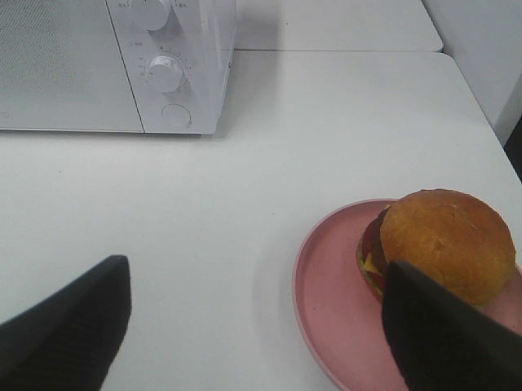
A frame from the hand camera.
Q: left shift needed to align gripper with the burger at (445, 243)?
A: Nope
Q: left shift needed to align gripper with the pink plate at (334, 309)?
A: Nope
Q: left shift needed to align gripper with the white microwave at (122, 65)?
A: Yep
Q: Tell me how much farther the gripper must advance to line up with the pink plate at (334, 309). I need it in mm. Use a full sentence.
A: The gripper's remaining advance to be level with the pink plate at (334, 309) is 189 mm.
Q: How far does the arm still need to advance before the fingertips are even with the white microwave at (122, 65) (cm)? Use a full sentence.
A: Along the gripper's pointing direction, the white microwave at (122, 65) lies ahead of the fingertips by 37.2 cm.
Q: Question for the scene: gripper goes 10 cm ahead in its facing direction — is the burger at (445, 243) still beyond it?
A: Yep
